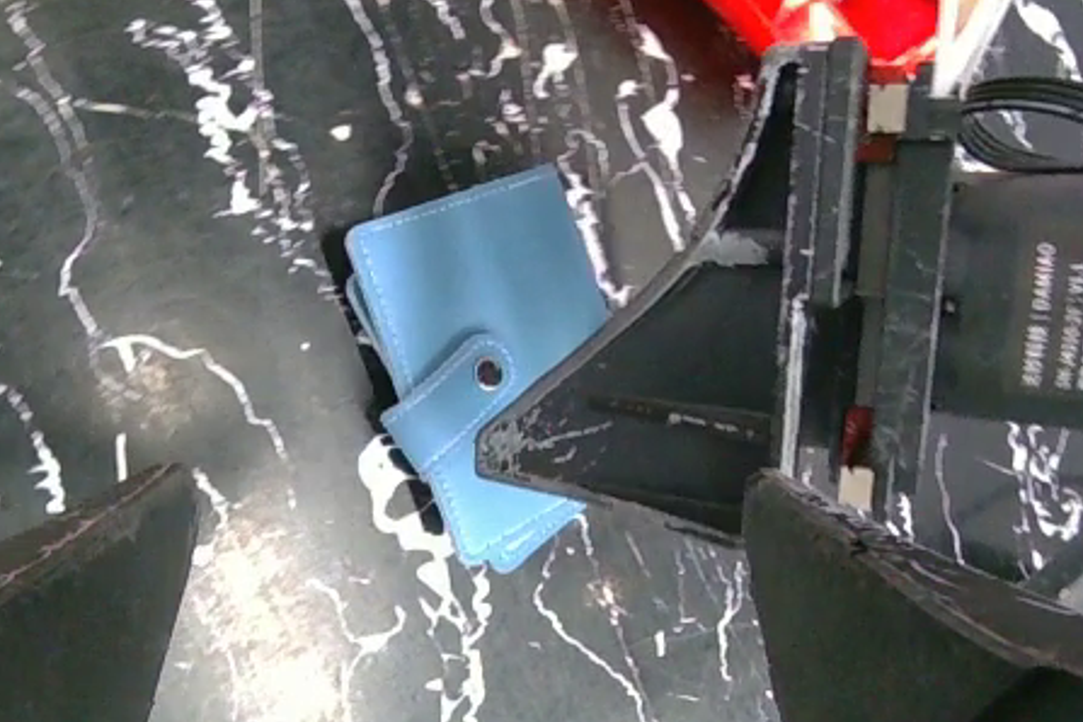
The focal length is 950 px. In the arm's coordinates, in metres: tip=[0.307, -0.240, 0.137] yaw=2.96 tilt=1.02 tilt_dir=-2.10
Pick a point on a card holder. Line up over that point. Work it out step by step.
Card holder: at (473, 294)
Spot straight below the gripper: (242, 457)
Gap right in the image ≈ 0.063 m
Gap up in the image ≈ 0.047 m
Image right, in the arm's axes = (cos(yaw), sin(yaw)) = (cos(2.96), sin(2.96)) = (-0.984, 0.181)
Image up, in the arm's axes = (-sin(yaw), cos(yaw)) = (-0.181, -0.984)
Move = gap right × image right + gap up × image up = 0.063 × (-0.984, 0.181) + 0.047 × (-0.181, -0.984) = (-0.070, -0.035) m
Goal = tip + move = (0.307, -0.240) + (-0.070, -0.035) = (0.237, -0.275) m
Length of the move = √((-0.070)² + (-0.035)²) = 0.078 m
Lined up before moving (within 0.02 m)? 0.078 ≥ 0.02, so no
